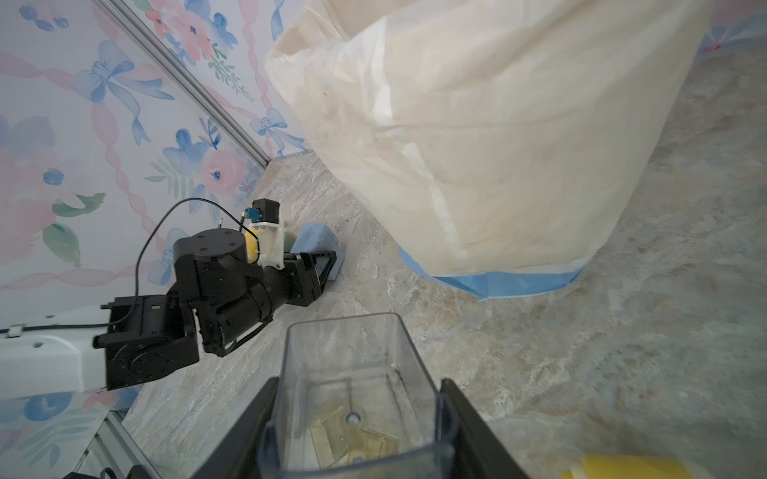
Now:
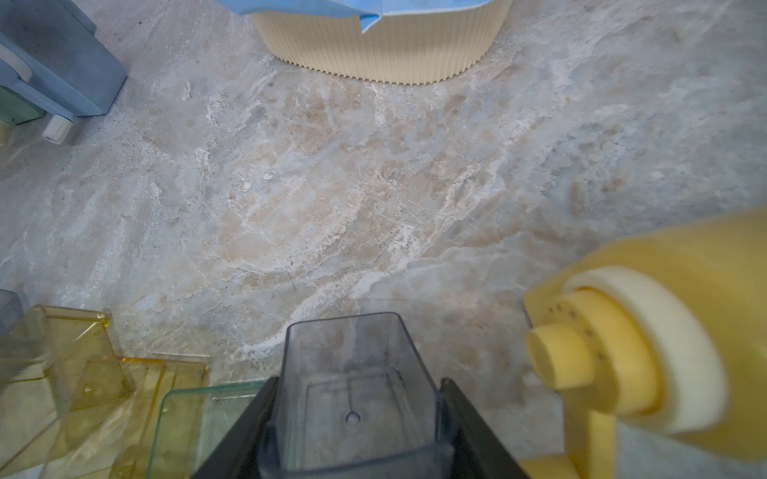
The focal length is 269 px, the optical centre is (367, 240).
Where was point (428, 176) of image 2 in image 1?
[519, 359]
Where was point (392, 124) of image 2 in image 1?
[497, 318]
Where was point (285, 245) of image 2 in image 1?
hidden
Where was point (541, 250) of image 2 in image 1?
[592, 429]
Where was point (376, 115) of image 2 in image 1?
[486, 309]
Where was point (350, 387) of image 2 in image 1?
moved
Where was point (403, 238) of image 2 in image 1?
[502, 397]
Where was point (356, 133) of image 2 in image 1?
[474, 320]
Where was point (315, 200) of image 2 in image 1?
[451, 360]
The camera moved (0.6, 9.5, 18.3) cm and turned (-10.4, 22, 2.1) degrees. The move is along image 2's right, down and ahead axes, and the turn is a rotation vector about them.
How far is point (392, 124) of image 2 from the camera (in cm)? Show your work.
In image 1: (497, 318)
Lens distortion: small, but non-square pixels can throw off triangulation
Estimated depth ~ 18.6 cm
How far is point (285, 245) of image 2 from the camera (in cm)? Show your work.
In image 1: hidden, so can't triangulate
Estimated depth ~ 16.7 cm
